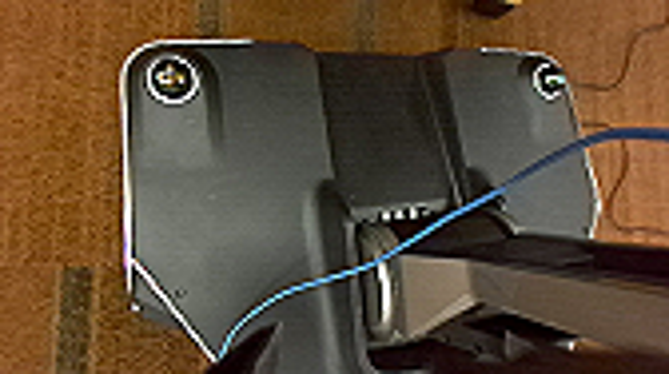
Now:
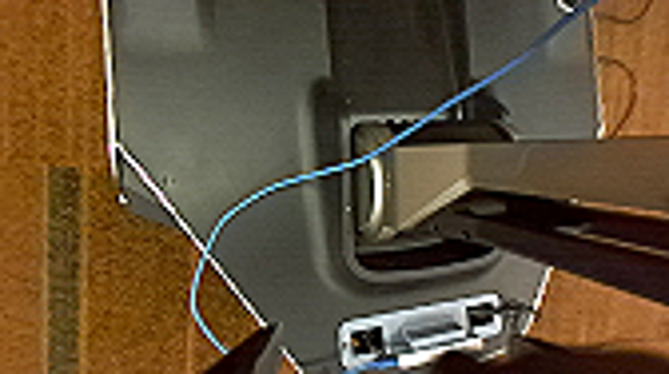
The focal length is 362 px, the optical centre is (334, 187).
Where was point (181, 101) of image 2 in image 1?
[193, 214]
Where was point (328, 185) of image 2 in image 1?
[335, 291]
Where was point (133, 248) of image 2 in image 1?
[142, 347]
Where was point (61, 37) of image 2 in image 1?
[81, 145]
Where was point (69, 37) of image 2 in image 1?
[88, 144]
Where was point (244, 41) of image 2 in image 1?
[252, 153]
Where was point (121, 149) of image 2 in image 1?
[137, 265]
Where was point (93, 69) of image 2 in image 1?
[109, 172]
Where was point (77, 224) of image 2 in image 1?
[87, 324]
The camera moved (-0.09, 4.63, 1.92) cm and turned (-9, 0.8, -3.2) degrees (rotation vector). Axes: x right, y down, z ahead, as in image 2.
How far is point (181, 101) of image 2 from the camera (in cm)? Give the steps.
Match in image 1: (193, 214)
Lens distortion: small
Corrected for the turn = (193, 214) rotated by (9, -0.8, 3.2) degrees = (187, 149)
Parallax in y = 149 - 101 = 48 px
Pixels from centre = 149 - 187 = -38 px
Depth = (focal length × move down - pixels from centre × move ahead) / parallax = (362 × 4.63 - (-38) × 1.92) / 48 = (1676.06 - (-72.96)) / 48 = 1749.02 / 48 = 36.4 cm
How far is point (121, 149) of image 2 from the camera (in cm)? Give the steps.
Match in image 1: (137, 265)
Lens distortion: small
Corrected for the turn = (137, 265) rotated by (9, -0.8, 3.2) degrees = (132, 196)
Parallax in y = 196 - 149 = 47 px
Pixels from centre = 196 - 187 = 9 px
Depth = (focal length × move down - pixels from centre × move ahead) / parallax = (362 × 4.63 - 9 × 1.92) / 47 = (1676.06 - 17.28) / 47 = 1658.78 / 47 = 35.3 cm
